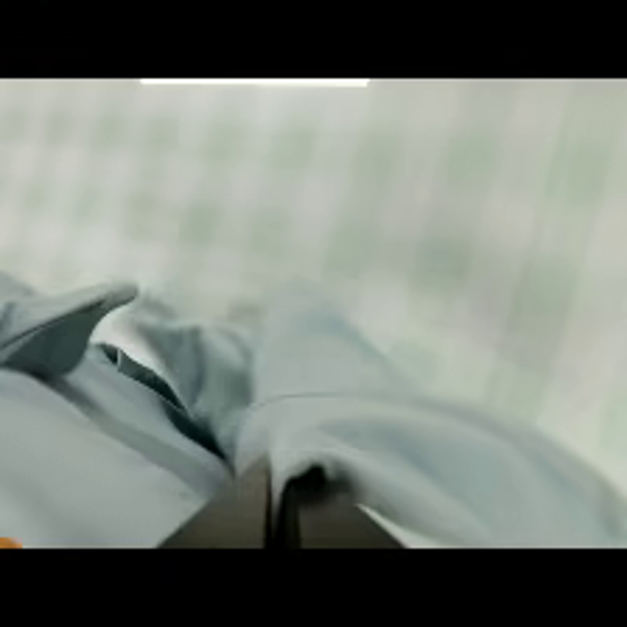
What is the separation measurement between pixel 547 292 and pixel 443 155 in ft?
0.454

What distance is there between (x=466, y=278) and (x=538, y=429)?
12.3 cm

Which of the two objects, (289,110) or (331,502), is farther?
(289,110)

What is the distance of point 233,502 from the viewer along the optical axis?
15.5 cm

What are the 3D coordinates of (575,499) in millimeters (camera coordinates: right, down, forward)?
(195, 97, 413)

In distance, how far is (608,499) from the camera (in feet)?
1.359

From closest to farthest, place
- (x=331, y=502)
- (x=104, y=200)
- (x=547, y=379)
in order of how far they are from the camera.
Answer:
(x=331, y=502)
(x=547, y=379)
(x=104, y=200)

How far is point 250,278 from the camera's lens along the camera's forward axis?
22.54 inches

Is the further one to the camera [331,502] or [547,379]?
[547,379]

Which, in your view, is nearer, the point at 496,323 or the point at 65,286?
the point at 496,323

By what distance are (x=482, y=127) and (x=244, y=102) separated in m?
0.229

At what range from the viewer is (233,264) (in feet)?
1.911

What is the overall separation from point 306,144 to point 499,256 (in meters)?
0.202

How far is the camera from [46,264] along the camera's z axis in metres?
0.689

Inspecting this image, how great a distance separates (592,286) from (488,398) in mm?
104

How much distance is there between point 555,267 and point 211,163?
0.326m

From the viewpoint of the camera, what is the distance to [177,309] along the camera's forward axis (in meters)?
0.599

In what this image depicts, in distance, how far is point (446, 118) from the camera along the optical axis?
51.4 centimetres

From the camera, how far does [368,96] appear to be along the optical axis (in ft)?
1.816

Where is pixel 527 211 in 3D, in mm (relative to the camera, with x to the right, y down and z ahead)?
(188, -101, 474)

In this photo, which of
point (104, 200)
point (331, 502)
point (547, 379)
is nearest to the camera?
point (331, 502)

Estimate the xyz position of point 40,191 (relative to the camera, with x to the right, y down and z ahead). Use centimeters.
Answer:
(-25.8, -17.5, 71.6)

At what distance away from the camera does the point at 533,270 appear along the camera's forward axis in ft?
1.524
